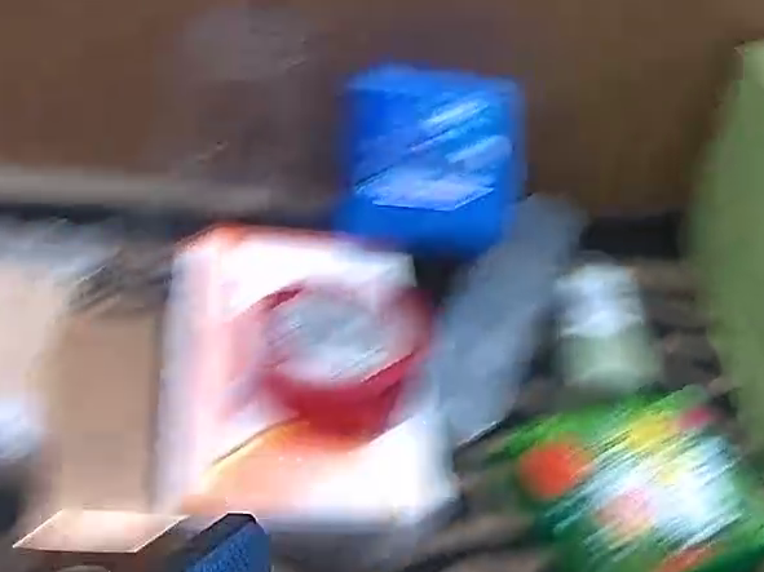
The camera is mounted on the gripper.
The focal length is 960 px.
### Would moving the white-and-red pack at x=353, y=468 rightward in the camera view bring it horizontally closer to the green packet at x=641, y=504?
[1] yes
[2] no
1

### To nest the green packet at x=641, y=504 onto the white-and-red pack at x=353, y=468, which horizontal direction must the green packet at x=641, y=504 move as the camera sees it: right or left?
[1] right
[2] left
2

